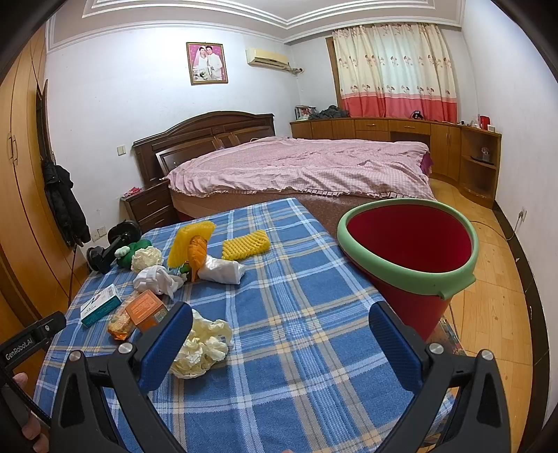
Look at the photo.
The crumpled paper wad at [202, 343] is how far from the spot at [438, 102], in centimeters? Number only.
355.3
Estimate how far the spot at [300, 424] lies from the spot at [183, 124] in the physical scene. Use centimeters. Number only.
255.4
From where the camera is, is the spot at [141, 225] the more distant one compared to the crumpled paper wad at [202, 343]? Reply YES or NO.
YES.
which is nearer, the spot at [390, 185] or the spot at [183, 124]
spot at [390, 185]
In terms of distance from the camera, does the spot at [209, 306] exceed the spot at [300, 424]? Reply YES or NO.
YES.
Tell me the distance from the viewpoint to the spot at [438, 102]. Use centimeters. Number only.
189.9
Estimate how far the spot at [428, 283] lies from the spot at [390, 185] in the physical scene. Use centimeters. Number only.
59.9
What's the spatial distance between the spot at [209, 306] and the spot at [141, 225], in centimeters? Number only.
175.6
